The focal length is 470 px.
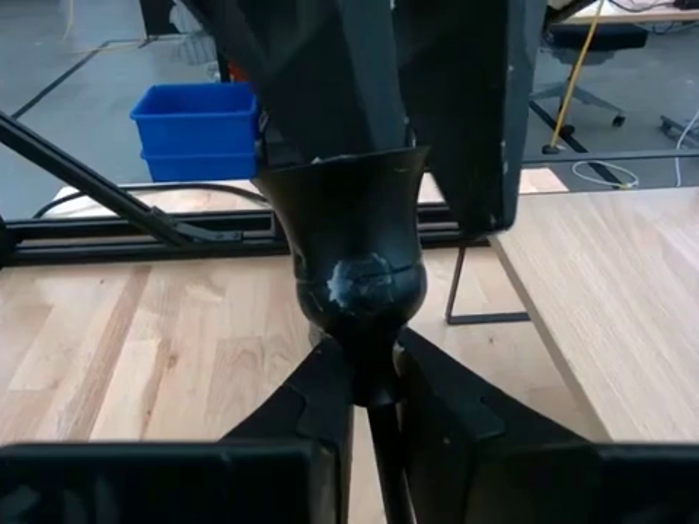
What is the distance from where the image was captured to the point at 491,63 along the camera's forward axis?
10.1 cm

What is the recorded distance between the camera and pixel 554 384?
429 mm

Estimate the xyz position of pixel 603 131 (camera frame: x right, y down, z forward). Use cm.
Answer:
(147.6, -76.1, 280.5)

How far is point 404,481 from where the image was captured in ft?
0.288

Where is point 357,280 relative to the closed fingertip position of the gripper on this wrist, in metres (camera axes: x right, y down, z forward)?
(-0.003, -0.016, -0.024)

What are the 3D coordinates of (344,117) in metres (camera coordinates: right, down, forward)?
(-0.001, -0.025, 0.079)

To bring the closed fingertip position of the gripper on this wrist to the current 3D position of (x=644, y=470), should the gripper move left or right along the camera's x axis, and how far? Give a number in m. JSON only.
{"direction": "right", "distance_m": 0.017}

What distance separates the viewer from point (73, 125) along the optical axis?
9.161 feet

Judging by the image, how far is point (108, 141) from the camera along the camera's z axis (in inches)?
102.87

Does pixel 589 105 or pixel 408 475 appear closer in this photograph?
pixel 408 475

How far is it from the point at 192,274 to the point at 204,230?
57 mm

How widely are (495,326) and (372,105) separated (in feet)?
1.442

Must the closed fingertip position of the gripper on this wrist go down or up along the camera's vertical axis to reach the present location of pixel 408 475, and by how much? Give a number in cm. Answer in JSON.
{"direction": "down", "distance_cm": 2.1}

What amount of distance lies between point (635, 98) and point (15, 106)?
409.1 centimetres

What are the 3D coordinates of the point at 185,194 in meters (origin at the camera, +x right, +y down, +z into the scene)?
(-0.243, -0.100, 0.678)

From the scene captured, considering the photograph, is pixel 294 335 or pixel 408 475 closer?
pixel 408 475

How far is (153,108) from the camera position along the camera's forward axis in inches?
89.97

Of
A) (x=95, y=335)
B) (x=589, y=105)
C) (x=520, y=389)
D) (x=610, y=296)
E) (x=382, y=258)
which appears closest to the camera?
(x=382, y=258)

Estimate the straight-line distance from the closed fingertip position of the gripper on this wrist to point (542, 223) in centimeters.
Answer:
29.6

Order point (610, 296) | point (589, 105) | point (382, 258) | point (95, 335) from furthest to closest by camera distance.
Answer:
point (589, 105)
point (95, 335)
point (610, 296)
point (382, 258)

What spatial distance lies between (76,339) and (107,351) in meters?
0.040

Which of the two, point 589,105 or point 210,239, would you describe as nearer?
point 210,239

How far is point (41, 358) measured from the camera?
1.439ft

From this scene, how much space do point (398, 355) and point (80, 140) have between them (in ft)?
10.102

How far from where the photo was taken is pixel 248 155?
2129mm

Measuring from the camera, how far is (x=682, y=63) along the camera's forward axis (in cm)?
372.1

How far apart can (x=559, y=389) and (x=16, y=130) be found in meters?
0.577
